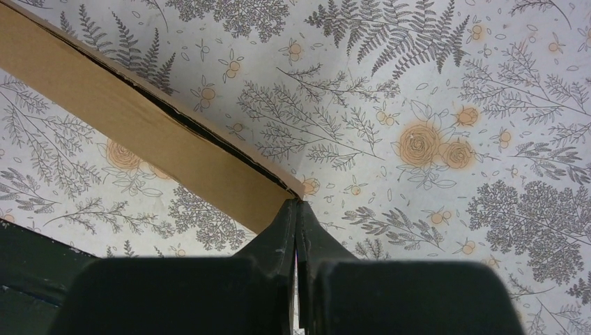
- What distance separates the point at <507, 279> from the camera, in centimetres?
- 31.6 centimetres
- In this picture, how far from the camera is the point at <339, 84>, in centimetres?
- 29.4 centimetres
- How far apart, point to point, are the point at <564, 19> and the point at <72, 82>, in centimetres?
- 41.6 centimetres
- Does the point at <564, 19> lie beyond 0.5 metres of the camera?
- no
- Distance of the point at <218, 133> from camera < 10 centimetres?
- no
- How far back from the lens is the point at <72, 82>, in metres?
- 0.160 metres
